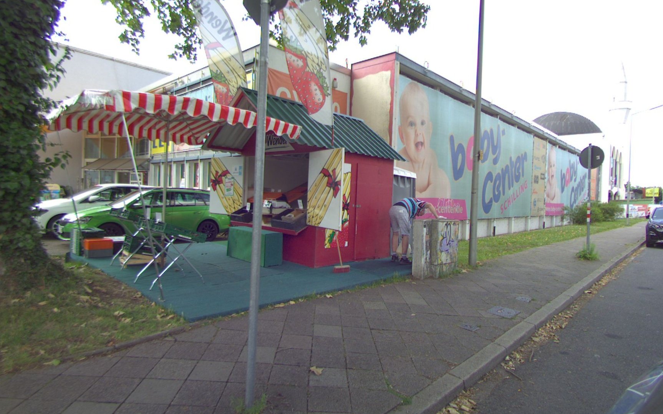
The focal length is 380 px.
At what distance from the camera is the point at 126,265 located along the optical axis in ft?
20.4

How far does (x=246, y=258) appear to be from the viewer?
22.8ft

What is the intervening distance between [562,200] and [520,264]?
104ft

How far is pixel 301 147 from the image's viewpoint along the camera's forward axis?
6.93 meters

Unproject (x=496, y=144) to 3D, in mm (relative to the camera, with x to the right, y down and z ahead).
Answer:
(10000, -3633, 22985)

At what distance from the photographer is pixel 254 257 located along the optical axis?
6.72 metres

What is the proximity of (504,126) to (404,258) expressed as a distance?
2007cm

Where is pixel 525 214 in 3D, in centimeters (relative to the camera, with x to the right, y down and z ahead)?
(1404, 50, 2761)

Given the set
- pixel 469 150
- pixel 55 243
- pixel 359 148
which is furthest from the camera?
pixel 469 150

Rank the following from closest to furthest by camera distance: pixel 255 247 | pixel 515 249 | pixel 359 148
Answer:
pixel 255 247
pixel 359 148
pixel 515 249

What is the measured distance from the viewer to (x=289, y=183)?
930 centimetres

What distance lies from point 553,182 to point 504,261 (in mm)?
28630

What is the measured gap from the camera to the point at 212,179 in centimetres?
867

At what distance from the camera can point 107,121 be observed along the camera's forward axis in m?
6.82

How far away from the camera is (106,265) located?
20.2 feet

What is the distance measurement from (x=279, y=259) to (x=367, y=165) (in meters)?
2.46

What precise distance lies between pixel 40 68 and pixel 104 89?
0.64 metres

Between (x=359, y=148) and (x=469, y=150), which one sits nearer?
(x=359, y=148)

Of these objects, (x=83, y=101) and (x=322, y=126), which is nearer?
(x=83, y=101)

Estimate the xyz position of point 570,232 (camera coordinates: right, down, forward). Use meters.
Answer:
(11.43, 1.17, 18.25)

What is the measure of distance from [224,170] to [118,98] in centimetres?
462

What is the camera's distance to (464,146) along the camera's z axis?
19.9 metres

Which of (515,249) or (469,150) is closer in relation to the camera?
(515,249)
